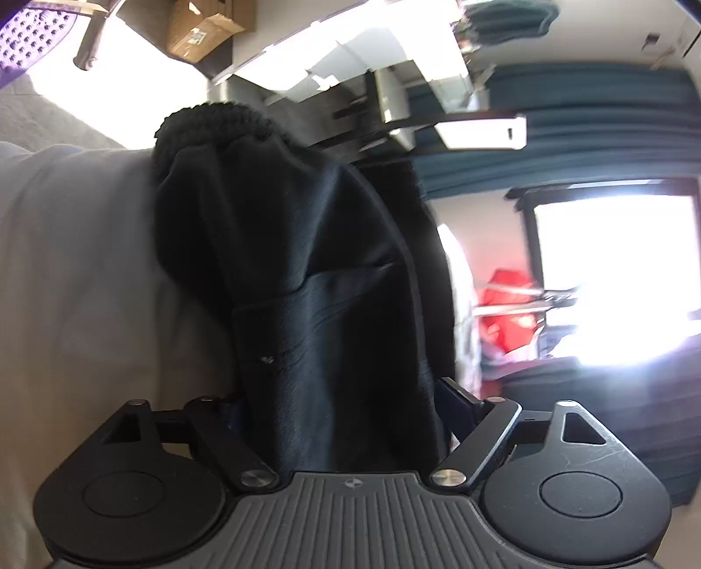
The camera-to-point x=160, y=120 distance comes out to 0.79m.
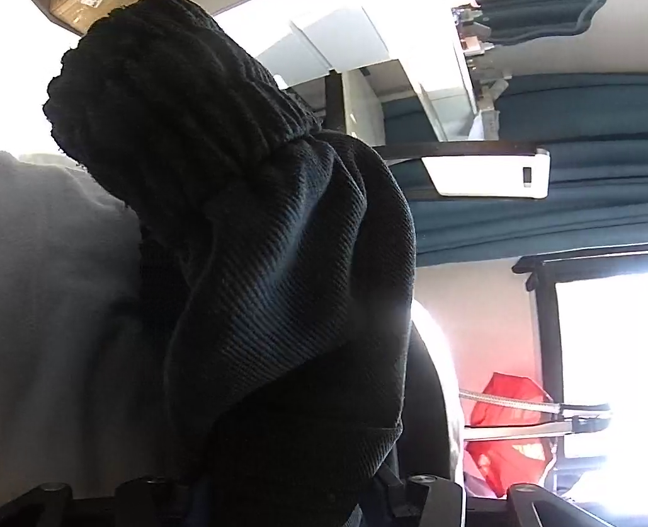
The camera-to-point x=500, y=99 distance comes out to 1.95m.
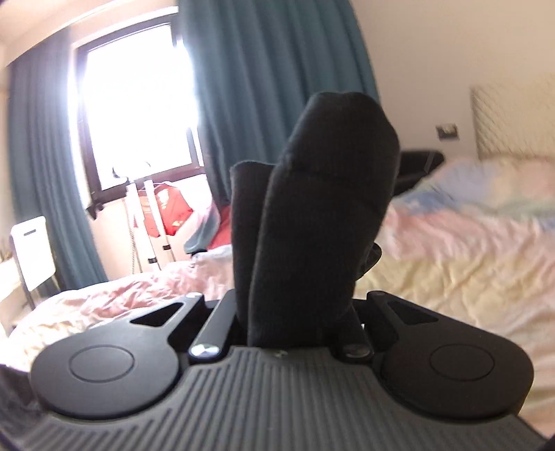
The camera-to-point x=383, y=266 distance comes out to 0.53m.
